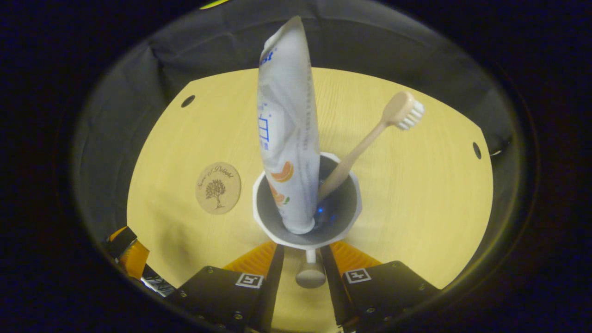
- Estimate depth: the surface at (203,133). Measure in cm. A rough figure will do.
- approx. 27 centimeters
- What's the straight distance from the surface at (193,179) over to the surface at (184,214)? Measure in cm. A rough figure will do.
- approx. 8 centimeters
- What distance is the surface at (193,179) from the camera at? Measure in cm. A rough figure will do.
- approx. 24 centimeters
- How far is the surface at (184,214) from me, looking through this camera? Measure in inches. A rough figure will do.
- approx. 9 inches
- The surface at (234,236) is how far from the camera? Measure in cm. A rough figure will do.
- approx. 20 centimeters
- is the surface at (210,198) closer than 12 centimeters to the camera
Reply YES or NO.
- NO
